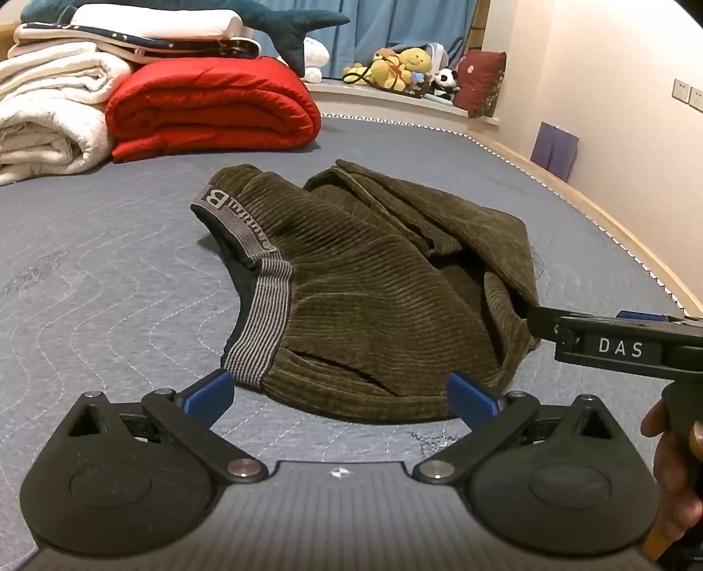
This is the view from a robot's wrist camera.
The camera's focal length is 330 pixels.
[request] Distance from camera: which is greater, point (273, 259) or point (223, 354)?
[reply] Point (273, 259)
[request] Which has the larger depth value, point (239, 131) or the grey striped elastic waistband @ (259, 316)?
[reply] Point (239, 131)
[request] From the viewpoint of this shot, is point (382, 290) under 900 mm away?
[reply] Yes
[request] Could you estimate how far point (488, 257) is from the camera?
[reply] 394 mm
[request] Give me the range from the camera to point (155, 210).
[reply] 479 mm
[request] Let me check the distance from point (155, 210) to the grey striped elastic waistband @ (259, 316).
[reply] 346 mm
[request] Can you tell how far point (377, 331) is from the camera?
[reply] 312 mm
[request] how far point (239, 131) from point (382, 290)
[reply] 629 mm
